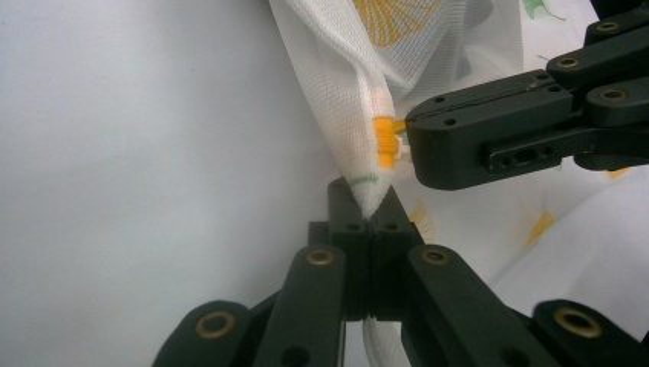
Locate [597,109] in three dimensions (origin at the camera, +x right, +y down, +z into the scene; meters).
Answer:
(0.075, -0.021, 0.091)

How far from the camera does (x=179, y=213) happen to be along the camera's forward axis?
0.133 meters

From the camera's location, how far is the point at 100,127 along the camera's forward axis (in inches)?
4.96

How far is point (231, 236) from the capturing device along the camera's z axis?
140mm

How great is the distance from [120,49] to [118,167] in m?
0.049

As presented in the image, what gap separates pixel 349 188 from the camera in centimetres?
11.0

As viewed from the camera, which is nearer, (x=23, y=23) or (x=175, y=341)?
(x=175, y=341)

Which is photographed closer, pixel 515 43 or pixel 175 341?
pixel 175 341

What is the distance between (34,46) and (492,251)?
0.247 meters

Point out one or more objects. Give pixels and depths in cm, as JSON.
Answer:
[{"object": "corner fabric", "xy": [360, 153], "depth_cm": 10.0}]

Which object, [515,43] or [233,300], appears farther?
[515,43]

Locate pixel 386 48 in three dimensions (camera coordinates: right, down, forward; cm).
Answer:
(2.8, -6.2, 15.0)

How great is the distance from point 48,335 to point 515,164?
159 mm

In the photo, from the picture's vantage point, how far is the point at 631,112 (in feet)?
0.288

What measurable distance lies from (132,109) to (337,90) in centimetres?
8.6

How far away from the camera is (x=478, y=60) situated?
0.652 feet

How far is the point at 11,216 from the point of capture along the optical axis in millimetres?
109

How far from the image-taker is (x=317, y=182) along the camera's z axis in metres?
0.162
